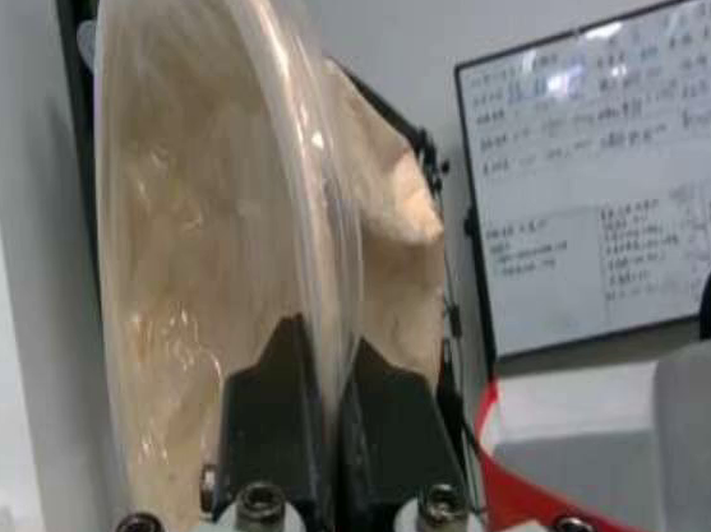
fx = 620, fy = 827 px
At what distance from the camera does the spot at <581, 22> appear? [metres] 2.605 m.
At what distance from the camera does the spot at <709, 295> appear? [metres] 1.826 m.
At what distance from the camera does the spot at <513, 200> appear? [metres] 2.508 m.
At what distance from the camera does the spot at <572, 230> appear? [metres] 2.503 m.
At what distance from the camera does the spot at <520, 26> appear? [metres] 2.615 m.
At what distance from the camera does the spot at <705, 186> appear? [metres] 2.497 m.
